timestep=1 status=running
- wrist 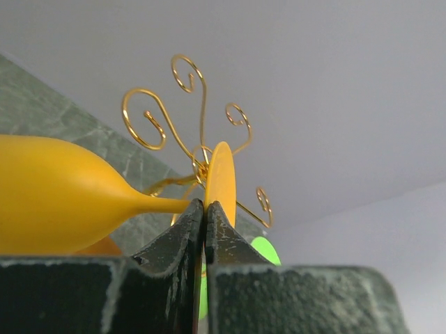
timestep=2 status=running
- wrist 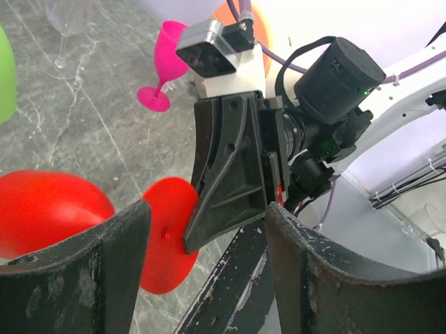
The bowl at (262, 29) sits 56 cm from the camera.
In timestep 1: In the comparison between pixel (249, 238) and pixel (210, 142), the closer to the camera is pixel (210, 142).
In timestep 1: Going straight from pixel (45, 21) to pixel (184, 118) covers 30 cm.
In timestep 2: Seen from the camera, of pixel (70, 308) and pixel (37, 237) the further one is pixel (37, 237).
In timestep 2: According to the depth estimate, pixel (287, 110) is 29 cm from the camera.
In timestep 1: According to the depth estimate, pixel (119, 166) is 64 cm from the camera.
